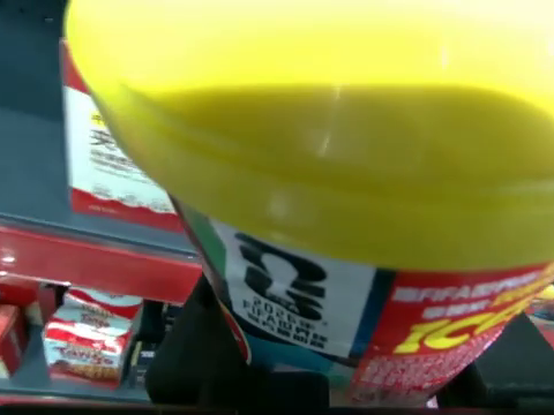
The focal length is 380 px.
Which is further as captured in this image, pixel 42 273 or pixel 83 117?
pixel 42 273

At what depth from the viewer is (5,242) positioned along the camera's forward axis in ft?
1.042

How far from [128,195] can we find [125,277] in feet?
0.240

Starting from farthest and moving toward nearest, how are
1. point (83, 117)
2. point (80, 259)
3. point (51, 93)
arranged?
point (51, 93), point (80, 259), point (83, 117)

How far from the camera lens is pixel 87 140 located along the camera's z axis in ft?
0.936

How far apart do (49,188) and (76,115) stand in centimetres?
11.0

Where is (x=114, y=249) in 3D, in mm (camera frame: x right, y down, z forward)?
(-134, 35, 329)

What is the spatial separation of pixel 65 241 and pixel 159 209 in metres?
0.077

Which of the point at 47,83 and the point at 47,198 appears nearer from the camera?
the point at 47,198

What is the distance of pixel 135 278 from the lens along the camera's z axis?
34.1 cm

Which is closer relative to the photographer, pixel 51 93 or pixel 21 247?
pixel 21 247

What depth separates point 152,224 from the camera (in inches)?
13.55

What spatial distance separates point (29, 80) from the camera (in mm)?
433

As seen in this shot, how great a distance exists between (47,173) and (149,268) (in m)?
0.129

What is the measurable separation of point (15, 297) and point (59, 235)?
34.7 cm

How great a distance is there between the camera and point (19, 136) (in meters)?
0.379

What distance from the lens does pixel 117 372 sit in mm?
556

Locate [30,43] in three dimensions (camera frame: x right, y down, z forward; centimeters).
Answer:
(-28.8, -19.3, 47.1)

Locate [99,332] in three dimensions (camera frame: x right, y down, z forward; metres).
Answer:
(-0.245, 0.174, 0.550)

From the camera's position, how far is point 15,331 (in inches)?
22.43

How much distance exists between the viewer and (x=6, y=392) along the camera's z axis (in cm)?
58.6

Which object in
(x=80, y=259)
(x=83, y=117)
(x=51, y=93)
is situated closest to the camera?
(x=83, y=117)

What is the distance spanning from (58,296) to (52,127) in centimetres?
32.5
